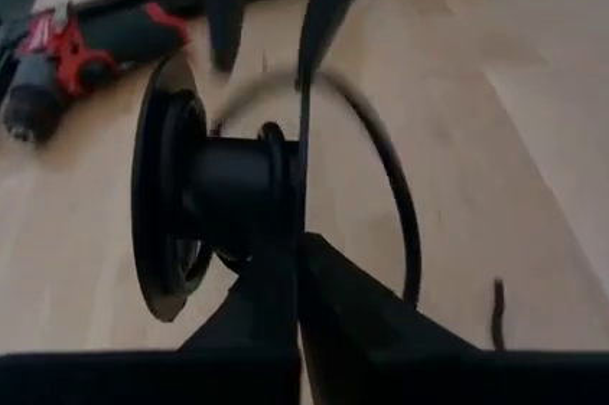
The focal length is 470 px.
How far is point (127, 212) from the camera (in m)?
0.37
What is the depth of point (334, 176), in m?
0.33
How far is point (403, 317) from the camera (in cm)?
6.6
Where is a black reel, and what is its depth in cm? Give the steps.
Position in the image: (212, 190)
Opposite edges: (131, 184), (294, 196)
Size in the image = √((294 − 131)² + (196 − 184)²) = 163 px
Physical size ≈ 3.9 cm
Distance = focal length × physical size ÷ size in the image = 470 × 3.9 ÷ 163 = 11.2 cm
